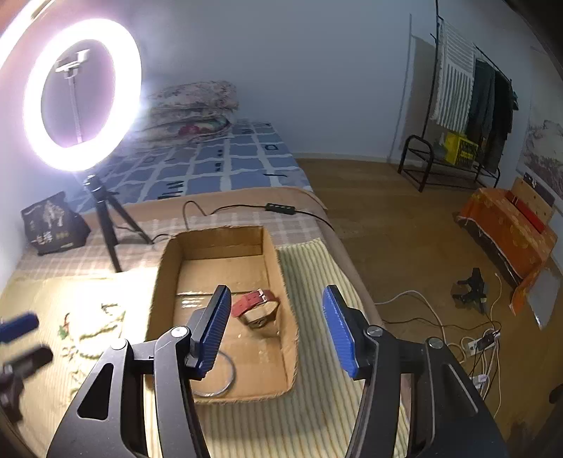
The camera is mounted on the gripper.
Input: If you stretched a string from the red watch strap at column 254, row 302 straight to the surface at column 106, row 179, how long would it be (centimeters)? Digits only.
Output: 94.0
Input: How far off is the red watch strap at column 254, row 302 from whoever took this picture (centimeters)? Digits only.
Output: 25.6
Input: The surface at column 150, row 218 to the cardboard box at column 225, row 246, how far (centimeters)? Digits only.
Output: 25.8
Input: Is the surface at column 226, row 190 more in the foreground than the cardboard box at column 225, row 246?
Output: No.
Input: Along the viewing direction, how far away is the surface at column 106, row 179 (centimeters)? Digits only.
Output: 73.1
